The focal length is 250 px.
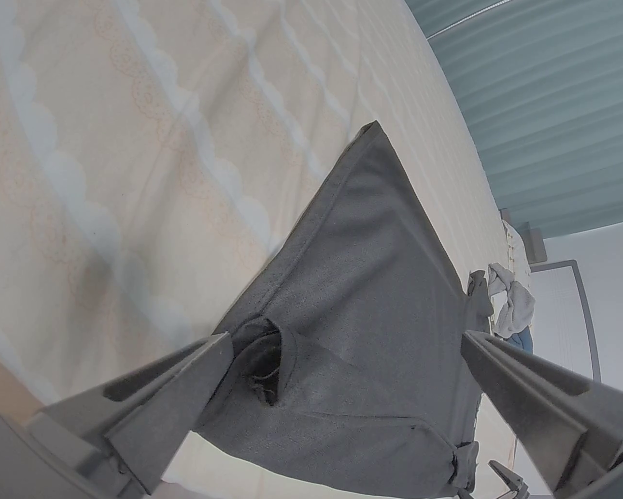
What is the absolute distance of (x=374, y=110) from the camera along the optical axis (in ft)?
0.97

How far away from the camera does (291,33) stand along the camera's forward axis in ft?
0.65

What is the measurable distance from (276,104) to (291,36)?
0.10 meters

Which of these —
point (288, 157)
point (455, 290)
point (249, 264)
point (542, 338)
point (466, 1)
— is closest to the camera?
point (249, 264)

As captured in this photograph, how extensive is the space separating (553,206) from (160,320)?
2.17 m

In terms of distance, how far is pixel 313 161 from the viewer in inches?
7.94

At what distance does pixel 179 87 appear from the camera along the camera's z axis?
0.407 ft

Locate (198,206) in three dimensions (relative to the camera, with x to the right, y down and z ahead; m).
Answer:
(-0.063, -0.023, 0.133)

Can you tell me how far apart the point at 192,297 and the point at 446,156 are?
0.60 m

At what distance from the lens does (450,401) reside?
1.057 ft

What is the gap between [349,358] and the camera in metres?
0.19

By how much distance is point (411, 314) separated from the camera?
264 mm

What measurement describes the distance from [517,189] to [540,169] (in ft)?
0.72

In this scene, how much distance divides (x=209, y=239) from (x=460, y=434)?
1.656 ft

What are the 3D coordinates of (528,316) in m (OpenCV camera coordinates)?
(0.661, 0.234, 0.602)

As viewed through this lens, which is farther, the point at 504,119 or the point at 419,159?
the point at 504,119

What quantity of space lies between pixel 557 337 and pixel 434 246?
1522mm

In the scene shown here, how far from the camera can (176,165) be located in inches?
4.87

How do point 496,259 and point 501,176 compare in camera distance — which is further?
point 501,176

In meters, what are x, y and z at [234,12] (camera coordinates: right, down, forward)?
(-0.072, -0.192, 0.150)

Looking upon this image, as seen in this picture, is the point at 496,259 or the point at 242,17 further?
the point at 496,259

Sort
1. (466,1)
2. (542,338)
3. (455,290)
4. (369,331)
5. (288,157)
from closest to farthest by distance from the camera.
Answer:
(288,157) → (369,331) → (455,290) → (466,1) → (542,338)

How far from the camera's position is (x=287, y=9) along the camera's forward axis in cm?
19.5
